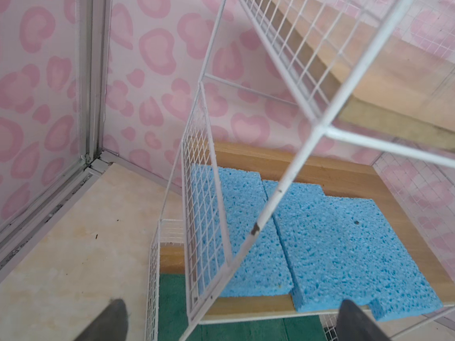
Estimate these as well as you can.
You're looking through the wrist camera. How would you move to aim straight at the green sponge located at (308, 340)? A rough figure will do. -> right 13cm; down 34cm
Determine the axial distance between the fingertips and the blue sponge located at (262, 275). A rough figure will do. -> 9cm
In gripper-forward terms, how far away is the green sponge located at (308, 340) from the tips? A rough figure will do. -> 20cm
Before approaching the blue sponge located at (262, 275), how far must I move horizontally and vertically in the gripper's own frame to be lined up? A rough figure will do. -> right 3cm; down 8cm
